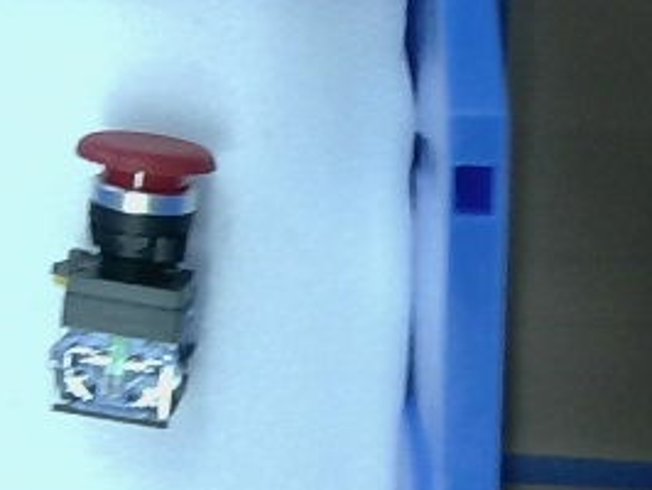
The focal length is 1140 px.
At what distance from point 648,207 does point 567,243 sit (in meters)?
0.028

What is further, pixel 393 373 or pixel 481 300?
pixel 393 373

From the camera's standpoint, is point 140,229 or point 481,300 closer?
point 481,300

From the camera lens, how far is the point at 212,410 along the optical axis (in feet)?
1.121

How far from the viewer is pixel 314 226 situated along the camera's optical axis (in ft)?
1.088

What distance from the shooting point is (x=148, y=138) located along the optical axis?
1.072 ft

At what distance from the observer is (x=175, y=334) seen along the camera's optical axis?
1.073 feet

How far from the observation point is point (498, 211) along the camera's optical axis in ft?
0.794

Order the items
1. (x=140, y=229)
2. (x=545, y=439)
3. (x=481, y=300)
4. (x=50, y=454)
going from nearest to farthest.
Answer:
(x=481, y=300) → (x=140, y=229) → (x=50, y=454) → (x=545, y=439)

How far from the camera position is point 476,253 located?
0.797 ft

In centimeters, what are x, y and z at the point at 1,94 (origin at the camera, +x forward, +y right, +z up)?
(32.9, -9.4, 4.4)

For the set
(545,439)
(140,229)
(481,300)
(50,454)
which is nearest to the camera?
(481,300)

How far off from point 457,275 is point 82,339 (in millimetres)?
134

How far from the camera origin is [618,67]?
1.142ft

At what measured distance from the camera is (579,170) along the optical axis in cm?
35.5

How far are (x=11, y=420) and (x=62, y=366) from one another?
27 mm

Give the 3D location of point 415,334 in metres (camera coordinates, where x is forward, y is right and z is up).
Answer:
(0.321, 0.025, -0.025)

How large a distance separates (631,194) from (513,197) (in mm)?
37

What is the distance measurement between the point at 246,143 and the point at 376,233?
46 mm

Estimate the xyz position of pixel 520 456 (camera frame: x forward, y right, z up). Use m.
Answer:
(0.372, 0.063, -0.069)

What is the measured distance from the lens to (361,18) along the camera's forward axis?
1.053 ft

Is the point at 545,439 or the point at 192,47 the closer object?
the point at 192,47

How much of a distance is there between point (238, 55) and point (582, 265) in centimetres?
12.8
